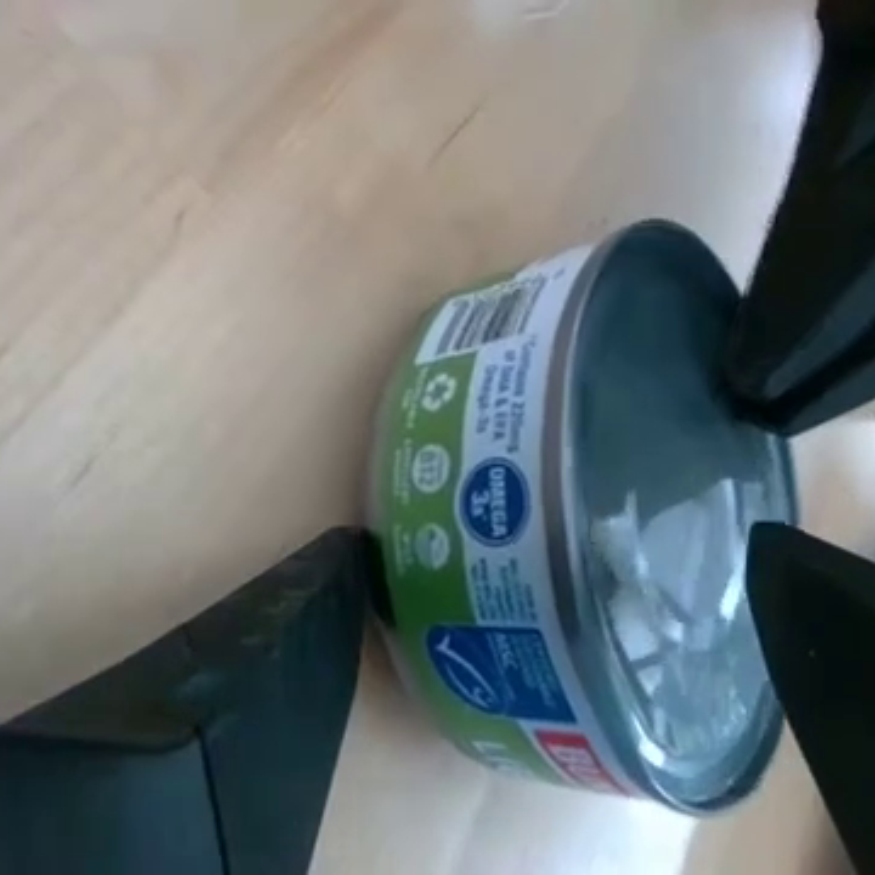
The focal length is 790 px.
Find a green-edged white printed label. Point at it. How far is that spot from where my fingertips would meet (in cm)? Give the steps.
Where the fingertips would meet: at (547, 574), depth: about 10.9 cm
Green-edged white printed label: at (482, 647), depth: about 10.0 cm
Forward = object depth - fingertip depth = 10.0 - 10.9 = -0.9 cm
Right of the fingertips: about -0.9 cm
Down from the fingertips: about 0.8 cm
Total distance = sqrt(forward^2 + right^2 + down^2) = sqrt((-0.9)^2 + (-0.9)^2 + 0.8^2) = 1.5 cm
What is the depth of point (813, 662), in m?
0.088
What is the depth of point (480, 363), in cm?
10.6
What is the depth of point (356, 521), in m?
0.119
